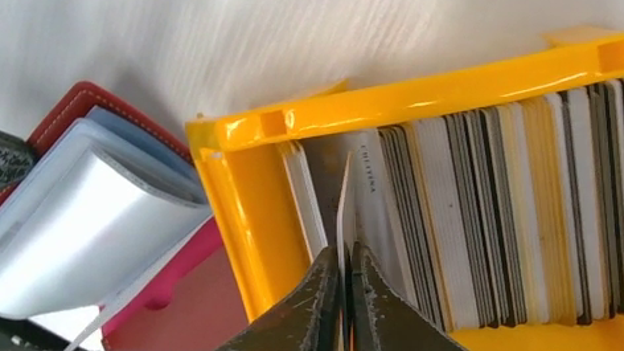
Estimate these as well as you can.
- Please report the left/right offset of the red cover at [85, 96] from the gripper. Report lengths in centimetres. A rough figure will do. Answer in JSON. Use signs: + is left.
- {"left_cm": 11}
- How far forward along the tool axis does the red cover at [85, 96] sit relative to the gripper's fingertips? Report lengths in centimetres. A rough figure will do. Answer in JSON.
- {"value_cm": 8}
